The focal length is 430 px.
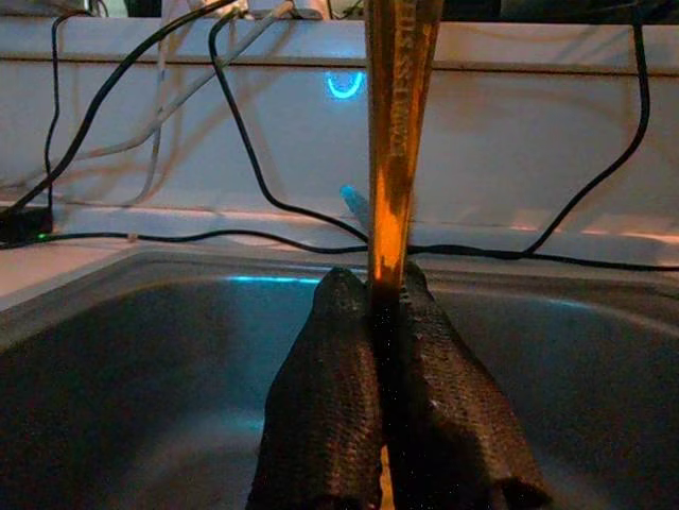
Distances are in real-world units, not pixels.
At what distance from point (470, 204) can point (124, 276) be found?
34.9 cm

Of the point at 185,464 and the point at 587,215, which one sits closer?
the point at 185,464

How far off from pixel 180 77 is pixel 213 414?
33.8 centimetres

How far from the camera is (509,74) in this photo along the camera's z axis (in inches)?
15.64

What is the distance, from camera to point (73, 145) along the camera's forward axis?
0.403m

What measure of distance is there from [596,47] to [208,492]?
1.691ft

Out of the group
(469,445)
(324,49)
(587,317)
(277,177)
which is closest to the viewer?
(469,445)

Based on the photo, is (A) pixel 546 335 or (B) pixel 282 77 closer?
(A) pixel 546 335

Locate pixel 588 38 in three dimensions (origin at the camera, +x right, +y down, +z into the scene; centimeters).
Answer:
(22.0, -18.2, 37.0)

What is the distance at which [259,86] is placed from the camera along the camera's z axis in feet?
1.426

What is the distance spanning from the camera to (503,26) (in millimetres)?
378

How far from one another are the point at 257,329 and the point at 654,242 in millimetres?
412

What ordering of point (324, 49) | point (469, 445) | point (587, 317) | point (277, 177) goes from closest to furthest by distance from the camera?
point (469, 445)
point (587, 317)
point (324, 49)
point (277, 177)

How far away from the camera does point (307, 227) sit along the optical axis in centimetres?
47.0

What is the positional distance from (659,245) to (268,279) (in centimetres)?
39.9

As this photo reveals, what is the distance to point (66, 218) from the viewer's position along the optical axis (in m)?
0.501

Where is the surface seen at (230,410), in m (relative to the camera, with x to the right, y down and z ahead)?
(-0.103, 0.158, 0.411)

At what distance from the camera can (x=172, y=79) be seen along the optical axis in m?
0.436

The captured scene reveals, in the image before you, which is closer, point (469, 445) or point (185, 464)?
point (469, 445)

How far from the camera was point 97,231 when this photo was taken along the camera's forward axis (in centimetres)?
49.7

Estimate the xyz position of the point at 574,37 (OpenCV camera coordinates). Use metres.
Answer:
(0.208, -0.183, 0.372)

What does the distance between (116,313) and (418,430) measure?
0.344 meters

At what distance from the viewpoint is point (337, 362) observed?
0.210 feet
